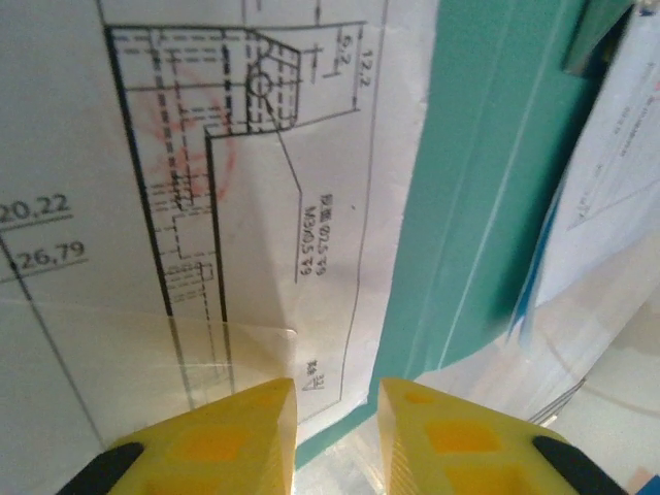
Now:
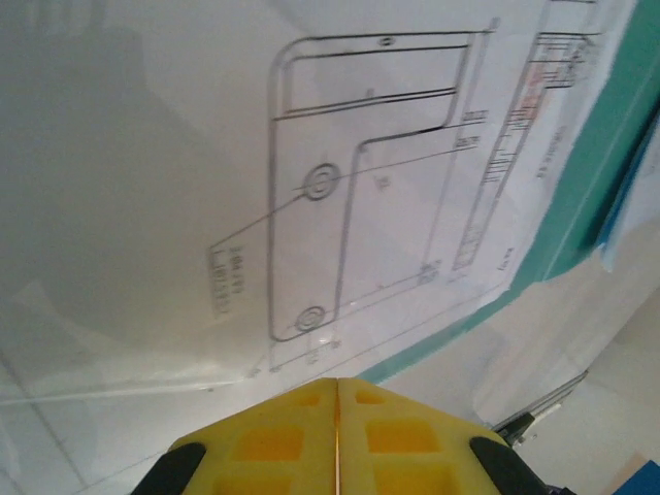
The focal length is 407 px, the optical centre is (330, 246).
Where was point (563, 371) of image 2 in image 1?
[552, 389]
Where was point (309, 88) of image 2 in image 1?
out of view
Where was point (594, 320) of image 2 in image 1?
[581, 335]
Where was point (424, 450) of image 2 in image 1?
on the gripper
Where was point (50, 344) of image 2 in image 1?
out of view
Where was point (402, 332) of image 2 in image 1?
hidden
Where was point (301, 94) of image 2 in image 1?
out of view
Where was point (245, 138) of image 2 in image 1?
out of view
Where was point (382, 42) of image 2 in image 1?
out of view
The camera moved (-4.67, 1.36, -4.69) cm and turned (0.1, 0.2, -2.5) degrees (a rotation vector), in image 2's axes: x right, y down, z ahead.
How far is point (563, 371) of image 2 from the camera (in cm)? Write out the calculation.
Same point in image 1: (552, 389)
Lens distortion: small
With the camera's turn undone = (552, 389) rotated by (-0.1, -0.2, 2.5) degrees = (544, 399)
Disparity in y = 399 − 371 = 28 px
Pixels from centre = 399 − 246 = 153 px
Depth = (focal length × move down − pixels from centre × move ahead) / disparity = (407 × 1.36 − 153 × (-4.69)) / 28 = (553.52 − (-717.57)) / 28 = 1271.09 / 28 = 45.4 cm
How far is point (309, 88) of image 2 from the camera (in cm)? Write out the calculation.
Same point in image 1: out of view, so can't triangulate
Depth by eye ≈ 7.0 cm
